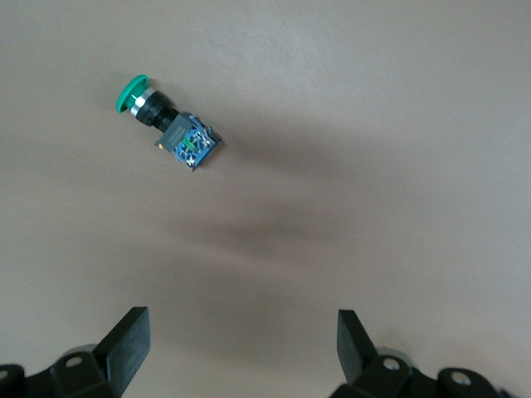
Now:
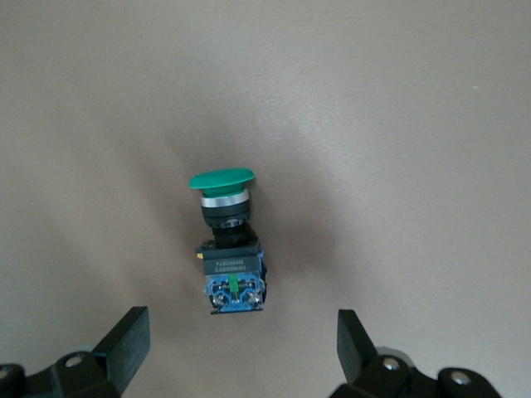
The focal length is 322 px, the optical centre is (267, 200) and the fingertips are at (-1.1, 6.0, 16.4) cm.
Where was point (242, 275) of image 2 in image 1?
[187, 134]
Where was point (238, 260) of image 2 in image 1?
[178, 128]
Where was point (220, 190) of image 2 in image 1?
[133, 97]
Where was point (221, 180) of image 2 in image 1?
[127, 91]
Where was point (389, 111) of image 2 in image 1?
out of view
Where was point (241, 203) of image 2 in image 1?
[151, 95]
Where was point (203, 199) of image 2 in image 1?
[131, 111]
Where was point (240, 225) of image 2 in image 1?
[162, 109]
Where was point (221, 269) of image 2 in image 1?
[174, 141]
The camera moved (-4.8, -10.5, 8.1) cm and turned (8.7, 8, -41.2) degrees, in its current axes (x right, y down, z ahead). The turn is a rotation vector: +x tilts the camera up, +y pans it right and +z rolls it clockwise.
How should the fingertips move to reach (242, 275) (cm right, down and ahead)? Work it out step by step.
Match in image 1: (187, 134)
Lens distortion: small
Without the rotation = (187, 134) rotated by (-8.7, -8, 41.2) degrees = (192, 127)
Shift in y = 127 - 275 = -148 px
Pixels from centre = 127 - 200 = -73 px
Depth = (focal length · move down - pixels from centre · move ahead) / shift = (322 · (-10.5) - (-73) · 8.1) / (-148) = (-3381 - (-591.3)) / (-148) = -2789.7 / (-148) = 18.8 cm
Right of the camera = (x - centre x) · depth / focal length = (242 - 267) · 18.8 / 322 = -1.5 cm
Down from the camera = (y - centre y) · depth / focal length = (275 - 200) · 18.8 / 322 = 4.4 cm
Offset = (right, down, depth) - fingertips = (-1.5, 4.4, 18.8) - (-1.1, 6.0, 16.4) = (-0.4, -1.6, 2.4) cm
If I closed now, would that point be between the fingertips? no
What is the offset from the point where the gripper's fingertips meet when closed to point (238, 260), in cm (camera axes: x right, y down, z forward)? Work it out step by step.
Match in image 1: (178, 128)
Lens distortion: small
Without the rotation = (178, 128) rotated by (-8.7, -8, 41.2) degrees = (190, 117)
Shift in y = 117 - 260 = -143 px
Pixels from centre = 117 - 200 = -83 px
Depth = (focal length · move down - pixels from centre · move ahead) / shift = (322 · (-10.5) - (-83) · 8.1) / (-143) = (-3381 - (-672.3)) / (-143) = -2708.7 / (-143) = 18.9 cm
Right of the camera = (x - centre x) · depth / focal length = (238 - 267) · 18.9 / 322 = -1.7 cm
Down from the camera = (y - centre y) · depth / focal length = (260 - 200) · 18.9 / 322 = 3.5 cm
Offset = (right, down, depth) - fingertips = (-1.7, 3.5, 18.9) - (-1.1, 6.0, 16.4) = (-0.6, -2.5, 2.5) cm
If I closed now, would that point be between the fingertips? no
